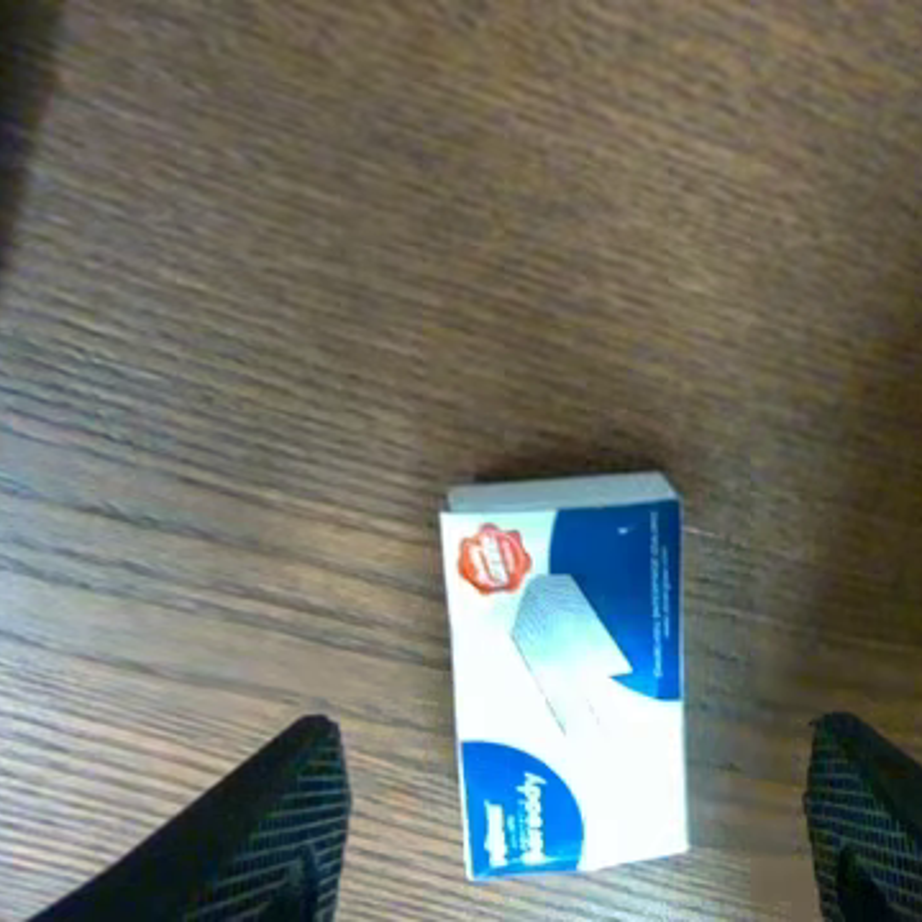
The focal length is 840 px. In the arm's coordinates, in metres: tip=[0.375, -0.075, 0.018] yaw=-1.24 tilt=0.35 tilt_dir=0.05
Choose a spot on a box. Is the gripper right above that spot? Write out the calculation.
Box: at (562, 546)
Going straight down, the gripper lands at: (569, 707)
Error right in the picture ~ -0.002 m
Error up in the picture ~ 0.022 m
Picture right, in the arm's axes = (cos(yaw), sin(yaw)) = (cos(-1.24), sin(-1.24)) = (0.325, -0.946)
Picture up, in the arm's axes = (-sin(yaw), cos(yaw)) = (0.946, 0.325)
Move = error right * picture right + error up * picture up = -0.002 * (0.325, -0.946) + 0.022 * (0.946, 0.325) = (0.020, 0.009) m
Target = tip + move = (0.375, -0.075) + (0.020, 0.009) = (0.395, -0.066) m
Distance to move = sqrt(0.020**2 + 0.009**2) = 0.022 m
Lined up (within 0.02 m)? 0.022 >= 0.02, so no
